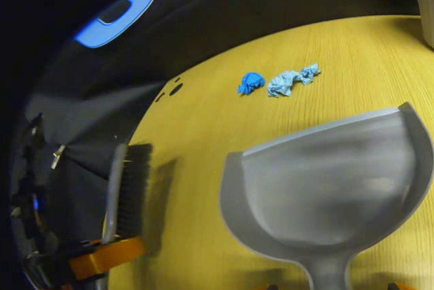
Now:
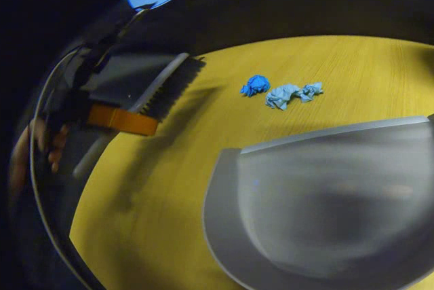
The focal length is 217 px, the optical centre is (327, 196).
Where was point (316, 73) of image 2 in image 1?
[305, 58]
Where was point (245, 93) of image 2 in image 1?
[242, 92]
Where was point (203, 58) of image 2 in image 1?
[181, 78]
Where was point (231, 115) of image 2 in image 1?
[238, 113]
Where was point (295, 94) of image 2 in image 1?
[295, 79]
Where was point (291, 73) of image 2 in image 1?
[281, 63]
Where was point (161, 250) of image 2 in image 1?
[206, 262]
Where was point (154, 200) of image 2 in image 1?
[183, 214]
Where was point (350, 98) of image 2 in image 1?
[349, 71]
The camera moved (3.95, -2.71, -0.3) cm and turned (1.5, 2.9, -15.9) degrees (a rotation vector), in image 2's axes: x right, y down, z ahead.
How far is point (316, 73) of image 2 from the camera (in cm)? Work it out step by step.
In image 1: (305, 58)
Lens distortion: too large to triangulate
Estimated depth: about 30.7 cm
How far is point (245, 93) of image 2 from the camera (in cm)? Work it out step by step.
In image 1: (242, 92)
Lens distortion: too large to triangulate
Estimated depth: about 29.9 cm
